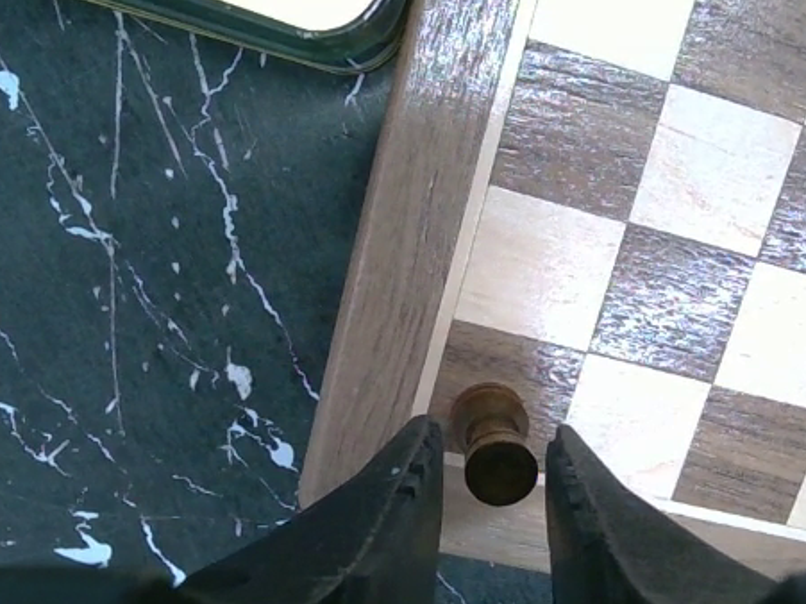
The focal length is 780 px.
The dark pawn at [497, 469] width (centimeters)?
1.4 cm.

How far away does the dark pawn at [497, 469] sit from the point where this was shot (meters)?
0.144 m.

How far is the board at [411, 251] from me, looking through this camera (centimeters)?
16.2 cm.

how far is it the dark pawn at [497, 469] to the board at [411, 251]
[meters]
0.050 m.

